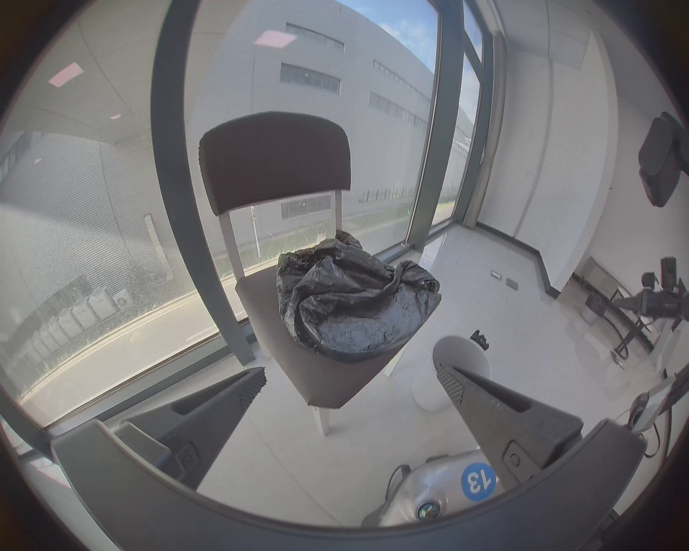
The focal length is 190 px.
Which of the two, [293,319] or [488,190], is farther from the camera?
[488,190]

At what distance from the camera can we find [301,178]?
1.390ft

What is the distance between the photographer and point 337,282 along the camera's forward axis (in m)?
0.349

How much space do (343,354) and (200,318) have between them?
70.4 cm

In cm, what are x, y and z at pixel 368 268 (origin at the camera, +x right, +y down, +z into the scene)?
(5.3, -1.8, 40.6)

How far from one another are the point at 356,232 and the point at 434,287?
76.5cm

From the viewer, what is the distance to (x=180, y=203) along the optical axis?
29.2 centimetres

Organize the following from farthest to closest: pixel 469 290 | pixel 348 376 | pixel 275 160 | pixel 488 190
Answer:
pixel 488 190, pixel 469 290, pixel 275 160, pixel 348 376

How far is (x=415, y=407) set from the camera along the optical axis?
596 millimetres

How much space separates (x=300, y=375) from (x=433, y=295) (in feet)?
0.983

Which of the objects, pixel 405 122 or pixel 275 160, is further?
pixel 405 122

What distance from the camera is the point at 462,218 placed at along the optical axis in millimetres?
2549

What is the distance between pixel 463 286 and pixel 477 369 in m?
0.890

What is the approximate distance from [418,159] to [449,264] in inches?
35.68

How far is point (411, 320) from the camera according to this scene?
32.6cm

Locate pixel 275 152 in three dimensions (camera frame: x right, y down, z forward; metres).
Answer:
(-0.152, -0.271, 0.346)

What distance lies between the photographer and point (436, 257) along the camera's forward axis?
1576 millimetres

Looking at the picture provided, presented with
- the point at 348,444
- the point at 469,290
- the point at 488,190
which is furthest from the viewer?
the point at 488,190

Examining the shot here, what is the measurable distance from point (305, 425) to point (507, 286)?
1.792m

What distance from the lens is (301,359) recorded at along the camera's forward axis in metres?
0.268

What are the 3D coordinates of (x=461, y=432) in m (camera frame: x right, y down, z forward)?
(0.440, 0.585, 0.499)

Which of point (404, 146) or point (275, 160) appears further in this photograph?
point (404, 146)

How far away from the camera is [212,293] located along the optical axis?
1.444 feet
